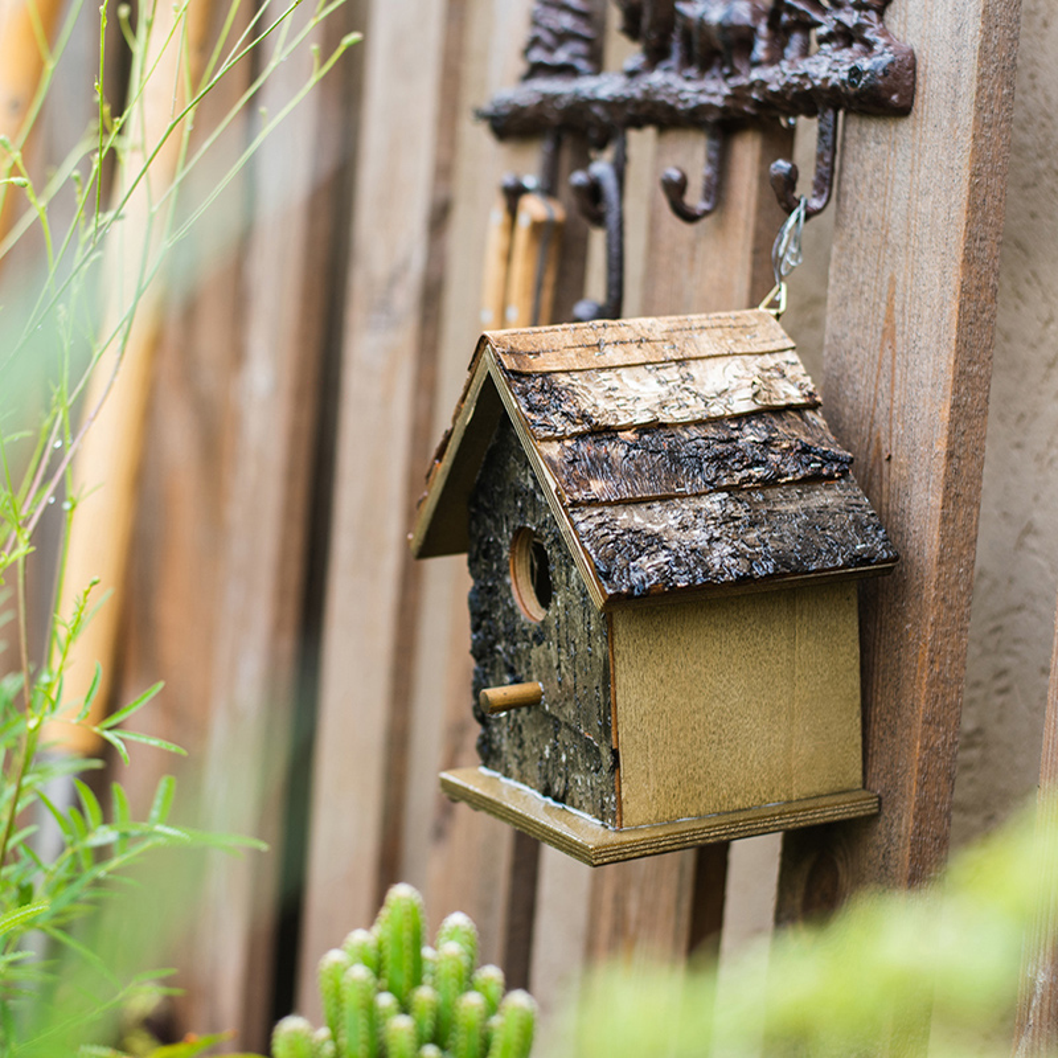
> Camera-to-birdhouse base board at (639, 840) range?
Around 0.619 m.
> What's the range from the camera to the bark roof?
Around 0.622 m.
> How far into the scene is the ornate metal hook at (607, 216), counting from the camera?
Around 0.797 m.
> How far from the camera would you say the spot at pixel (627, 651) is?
Around 0.620 m.
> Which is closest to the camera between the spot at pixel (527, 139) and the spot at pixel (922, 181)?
The spot at pixel (922, 181).
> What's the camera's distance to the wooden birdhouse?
Around 0.595 m.
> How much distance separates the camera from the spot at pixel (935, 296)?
Around 0.648 m.
